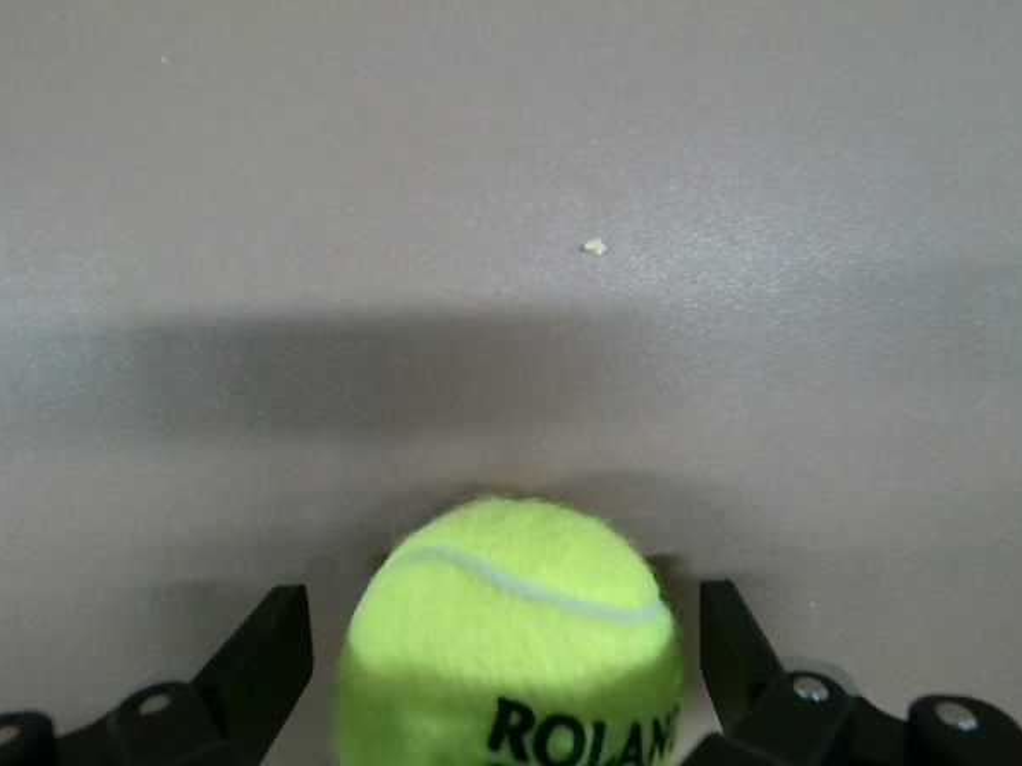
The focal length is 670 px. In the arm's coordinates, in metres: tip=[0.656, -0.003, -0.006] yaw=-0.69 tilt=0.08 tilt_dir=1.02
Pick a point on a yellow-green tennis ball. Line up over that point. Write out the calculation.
Yellow-green tennis ball: at (514, 638)
Going straight down, the gripper lands at: (506, 598)
Offset right in the picture ≈ 0.005 m
Offset up in the picture ≈ 0.016 m, ignoring height (the point only appears below the landing spot because of the viewpoint)
Picture right, in the arm's axes = (cos(yaw), sin(yaw)) = (cos(-0.69), sin(-0.69)) = (0.771, -0.637)
Picture up, in the arm's axes = (-sin(yaw), cos(yaw)) = (0.637, 0.771)
Move = offset right × picture right + offset up × picture up = 0.005 × (0.771, -0.637) + 0.016 × (0.637, 0.771) = (0.014, 0.009) m
Target = tip + move = (0.656, -0.003) + (0.014, 0.009) = (0.670, 0.006) m
Distance to move = √(0.014² + 0.009²) = 0.017 m
Lined up already (within 0.02 m)? 0.017 < 0.02, so yes
